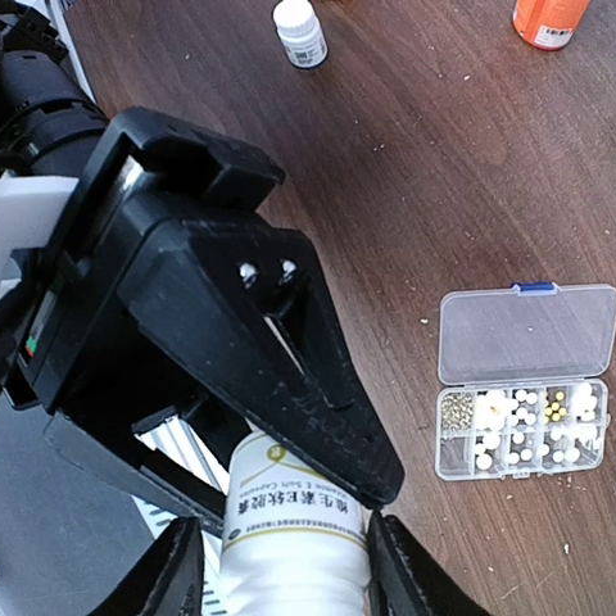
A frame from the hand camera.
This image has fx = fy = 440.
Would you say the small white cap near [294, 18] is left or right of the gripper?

right

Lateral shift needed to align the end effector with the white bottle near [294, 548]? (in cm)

right by 0.2 cm

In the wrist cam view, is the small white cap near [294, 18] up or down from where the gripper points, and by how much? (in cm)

up by 16.9 cm

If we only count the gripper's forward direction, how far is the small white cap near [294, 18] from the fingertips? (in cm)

26.6 cm

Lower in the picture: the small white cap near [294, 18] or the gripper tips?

the gripper tips

